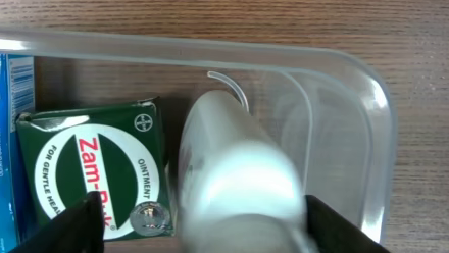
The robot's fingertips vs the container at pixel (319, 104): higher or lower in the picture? The robot's fingertips are lower in the picture.
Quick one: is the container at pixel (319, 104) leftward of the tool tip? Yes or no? no
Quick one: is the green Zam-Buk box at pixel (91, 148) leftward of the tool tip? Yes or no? yes
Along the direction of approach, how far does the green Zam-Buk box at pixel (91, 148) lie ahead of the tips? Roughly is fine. 5 cm ahead.
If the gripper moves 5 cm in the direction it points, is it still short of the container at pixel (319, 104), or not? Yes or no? yes
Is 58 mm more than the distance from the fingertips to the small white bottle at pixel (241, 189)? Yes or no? yes
